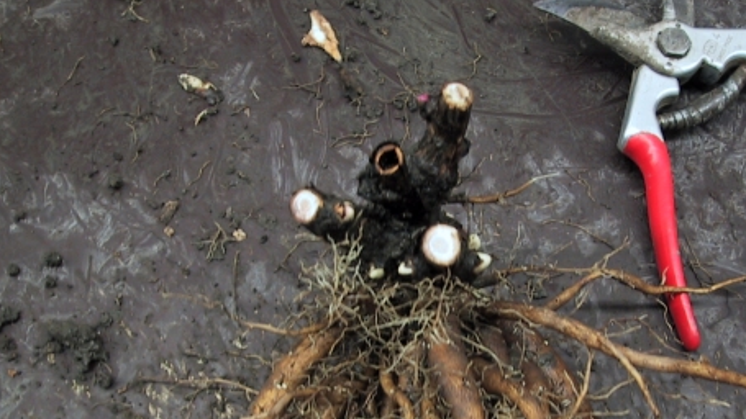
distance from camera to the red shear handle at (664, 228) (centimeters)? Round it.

around 57 centimeters

